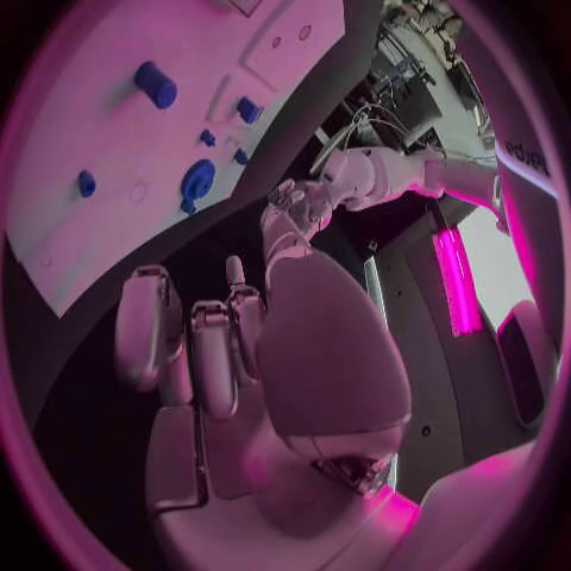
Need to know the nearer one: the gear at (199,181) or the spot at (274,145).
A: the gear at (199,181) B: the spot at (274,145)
A
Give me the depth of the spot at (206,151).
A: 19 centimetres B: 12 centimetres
A
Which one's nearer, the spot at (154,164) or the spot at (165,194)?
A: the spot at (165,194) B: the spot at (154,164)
B
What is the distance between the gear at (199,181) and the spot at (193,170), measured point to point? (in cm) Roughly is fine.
2 centimetres
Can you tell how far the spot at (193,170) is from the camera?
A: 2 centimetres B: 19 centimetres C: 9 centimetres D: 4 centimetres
B
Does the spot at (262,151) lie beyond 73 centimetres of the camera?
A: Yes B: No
B
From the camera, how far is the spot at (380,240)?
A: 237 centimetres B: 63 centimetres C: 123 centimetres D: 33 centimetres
A
